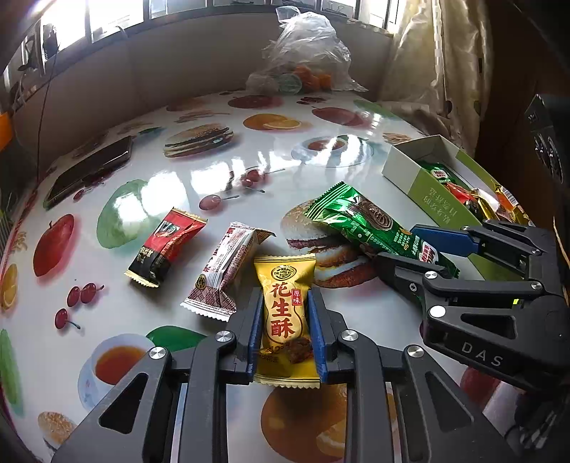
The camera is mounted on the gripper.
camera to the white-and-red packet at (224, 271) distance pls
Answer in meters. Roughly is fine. It's roughly 0.12 m from the lens.
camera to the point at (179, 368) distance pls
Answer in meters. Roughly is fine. It's roughly 0.06 m from the lens.
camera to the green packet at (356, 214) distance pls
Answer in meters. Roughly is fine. It's roughly 0.15 m from the lens.
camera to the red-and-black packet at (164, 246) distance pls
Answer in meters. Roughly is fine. It's roughly 0.13 m from the lens.
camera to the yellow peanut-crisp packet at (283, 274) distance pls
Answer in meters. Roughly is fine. It's roughly 0.12 m from the lens.
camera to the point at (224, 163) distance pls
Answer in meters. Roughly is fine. It's roughly 0.21 m from the lens.
